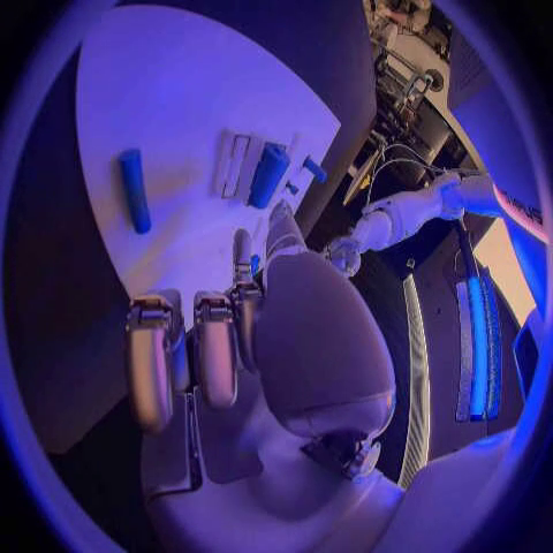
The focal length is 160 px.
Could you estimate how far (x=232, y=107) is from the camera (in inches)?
3.82

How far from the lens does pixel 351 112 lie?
255 millimetres

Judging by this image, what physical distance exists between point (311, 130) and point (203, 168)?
185 millimetres

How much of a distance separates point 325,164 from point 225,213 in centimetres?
30.2

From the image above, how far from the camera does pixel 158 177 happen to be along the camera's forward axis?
0.291 feet

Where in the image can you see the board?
(174, 104)

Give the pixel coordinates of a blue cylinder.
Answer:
[135, 190]

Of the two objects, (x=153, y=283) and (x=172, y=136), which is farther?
(x=153, y=283)

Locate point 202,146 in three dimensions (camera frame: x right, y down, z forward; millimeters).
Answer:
(-58, -84, 103)

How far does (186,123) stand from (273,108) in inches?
3.74

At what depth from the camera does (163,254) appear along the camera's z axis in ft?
0.449

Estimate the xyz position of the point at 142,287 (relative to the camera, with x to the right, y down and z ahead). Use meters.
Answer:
(-0.142, 0.010, 0.133)

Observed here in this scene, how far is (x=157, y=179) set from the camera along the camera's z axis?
88 mm

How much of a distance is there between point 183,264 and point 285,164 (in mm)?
152

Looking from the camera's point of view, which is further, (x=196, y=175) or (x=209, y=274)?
(x=209, y=274)

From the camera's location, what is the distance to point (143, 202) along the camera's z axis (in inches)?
3.00

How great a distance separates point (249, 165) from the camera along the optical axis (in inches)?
5.59

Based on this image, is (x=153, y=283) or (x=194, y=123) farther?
(x=153, y=283)

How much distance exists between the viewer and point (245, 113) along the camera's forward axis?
11.0 cm

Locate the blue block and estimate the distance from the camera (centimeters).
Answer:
(267, 173), 14.8 centimeters
